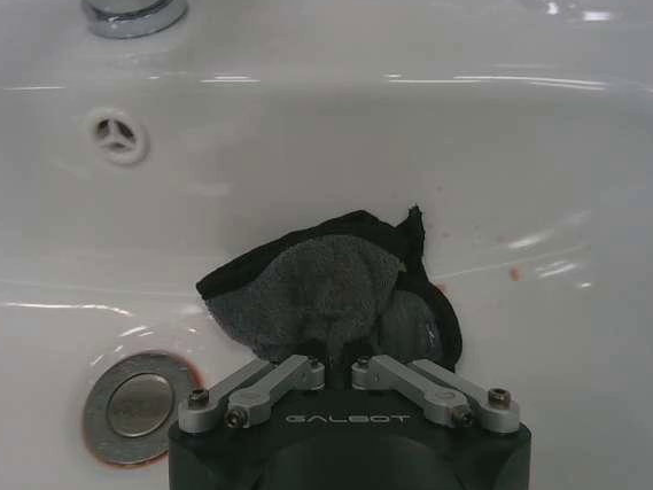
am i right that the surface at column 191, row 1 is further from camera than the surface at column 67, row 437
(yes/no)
No.

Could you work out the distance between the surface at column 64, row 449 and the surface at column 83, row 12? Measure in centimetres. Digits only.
22.3

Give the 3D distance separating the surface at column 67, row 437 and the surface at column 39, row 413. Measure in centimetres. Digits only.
2.3

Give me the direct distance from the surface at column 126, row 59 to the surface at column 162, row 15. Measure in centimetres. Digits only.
2.6

